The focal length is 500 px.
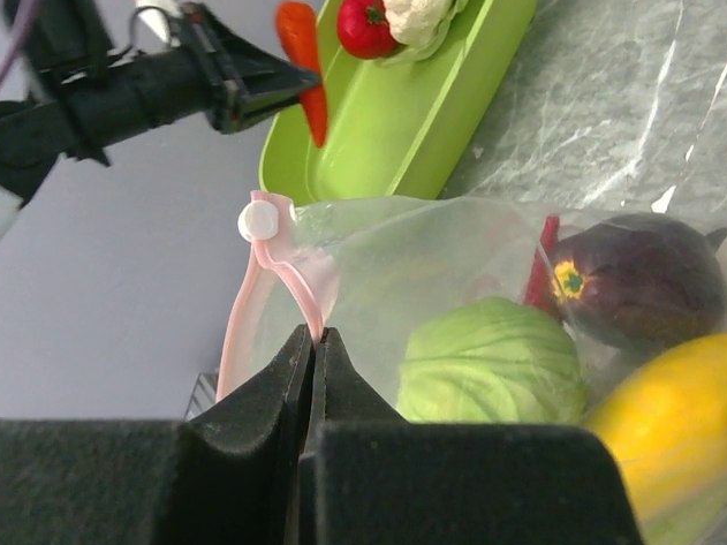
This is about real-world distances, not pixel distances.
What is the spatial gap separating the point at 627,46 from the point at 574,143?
8.1 centimetres

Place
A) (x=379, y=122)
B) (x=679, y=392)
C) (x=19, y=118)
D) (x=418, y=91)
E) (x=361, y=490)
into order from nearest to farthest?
1. (x=361, y=490)
2. (x=679, y=392)
3. (x=19, y=118)
4. (x=418, y=91)
5. (x=379, y=122)

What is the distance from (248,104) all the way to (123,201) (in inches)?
13.75

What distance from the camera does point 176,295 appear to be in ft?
2.508

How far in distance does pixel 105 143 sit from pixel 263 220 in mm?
288

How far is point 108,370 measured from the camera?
74.1 centimetres

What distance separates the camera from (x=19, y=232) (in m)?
0.616

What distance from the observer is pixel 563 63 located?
1.449ft

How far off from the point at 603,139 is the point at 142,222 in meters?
0.588

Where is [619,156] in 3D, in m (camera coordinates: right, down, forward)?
(0.194, -0.089, 0.389)

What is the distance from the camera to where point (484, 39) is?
1.401ft

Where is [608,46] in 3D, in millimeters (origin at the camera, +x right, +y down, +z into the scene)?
(199, -183, 414)

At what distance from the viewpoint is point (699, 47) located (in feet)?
1.190

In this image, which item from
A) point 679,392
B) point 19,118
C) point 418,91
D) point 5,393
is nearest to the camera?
point 679,392

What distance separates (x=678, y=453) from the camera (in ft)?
0.785

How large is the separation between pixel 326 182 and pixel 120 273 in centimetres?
32.9

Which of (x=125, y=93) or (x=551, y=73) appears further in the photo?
(x=551, y=73)

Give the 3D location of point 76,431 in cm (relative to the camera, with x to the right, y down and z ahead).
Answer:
(-1.9, 1.1, 3.2)

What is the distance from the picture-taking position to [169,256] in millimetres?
738

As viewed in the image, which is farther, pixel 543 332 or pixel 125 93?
pixel 125 93

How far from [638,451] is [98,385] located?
735 mm

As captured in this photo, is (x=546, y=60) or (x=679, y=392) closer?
(x=679, y=392)

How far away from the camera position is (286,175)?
65.9 centimetres
